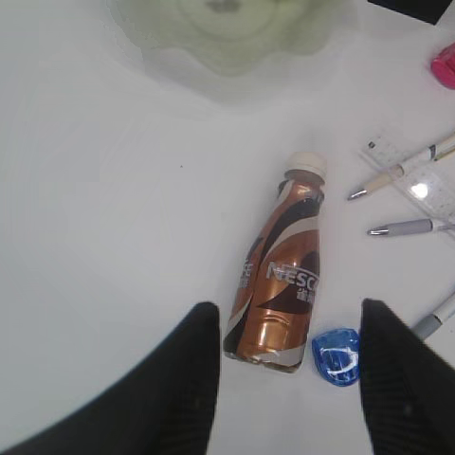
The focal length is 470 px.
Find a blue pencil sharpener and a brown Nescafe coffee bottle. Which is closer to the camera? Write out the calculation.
Blue pencil sharpener: pixel (335, 346), depth ~ 35.7 cm
Brown Nescafe coffee bottle: pixel (269, 318), depth ~ 31.6 cm
Compare the depths: 31.6 < 35.7
Answer: brown Nescafe coffee bottle
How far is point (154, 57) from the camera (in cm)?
41.1
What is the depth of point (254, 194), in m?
0.39
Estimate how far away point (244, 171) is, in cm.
39.8
